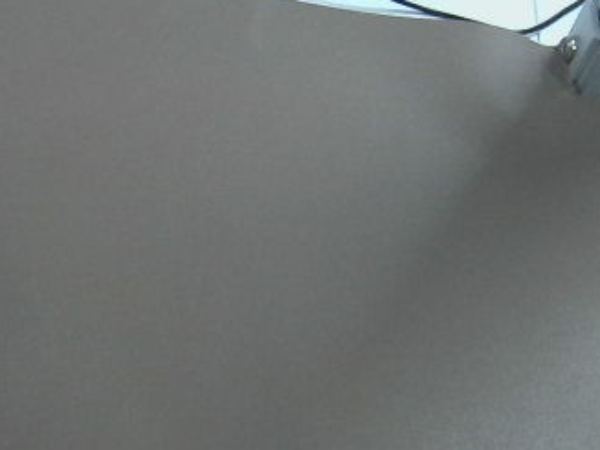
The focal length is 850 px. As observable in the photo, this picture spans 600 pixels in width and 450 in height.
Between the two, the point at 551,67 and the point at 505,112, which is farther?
the point at 551,67

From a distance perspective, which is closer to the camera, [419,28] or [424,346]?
[424,346]

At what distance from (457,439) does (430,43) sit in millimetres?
175

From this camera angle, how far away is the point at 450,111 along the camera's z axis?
328 mm

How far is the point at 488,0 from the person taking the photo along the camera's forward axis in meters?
0.57

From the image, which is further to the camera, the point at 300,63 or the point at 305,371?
the point at 300,63

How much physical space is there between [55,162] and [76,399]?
0.09 m

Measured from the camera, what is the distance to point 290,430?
0.23m

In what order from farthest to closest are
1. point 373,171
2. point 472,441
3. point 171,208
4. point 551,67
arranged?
1. point 551,67
2. point 373,171
3. point 171,208
4. point 472,441

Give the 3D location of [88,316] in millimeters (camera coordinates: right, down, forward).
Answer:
(-61, 27, 245)

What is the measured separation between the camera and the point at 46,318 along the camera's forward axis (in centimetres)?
24.2

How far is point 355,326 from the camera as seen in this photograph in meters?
0.26

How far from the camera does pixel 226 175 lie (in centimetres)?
28.9

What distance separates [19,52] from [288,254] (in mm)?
128

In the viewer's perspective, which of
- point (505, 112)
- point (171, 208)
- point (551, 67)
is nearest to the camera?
point (171, 208)

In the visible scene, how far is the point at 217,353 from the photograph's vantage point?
0.24 meters

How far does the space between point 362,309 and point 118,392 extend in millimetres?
79

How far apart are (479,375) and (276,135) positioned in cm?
11.1

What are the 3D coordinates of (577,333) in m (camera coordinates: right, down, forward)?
(0.087, 0.034, 0.270)

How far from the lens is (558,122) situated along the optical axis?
0.33 metres

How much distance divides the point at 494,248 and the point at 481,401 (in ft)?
0.20

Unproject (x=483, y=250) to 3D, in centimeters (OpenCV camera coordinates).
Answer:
(6.1, 0.9, 28.6)

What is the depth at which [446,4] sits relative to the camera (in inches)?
21.92
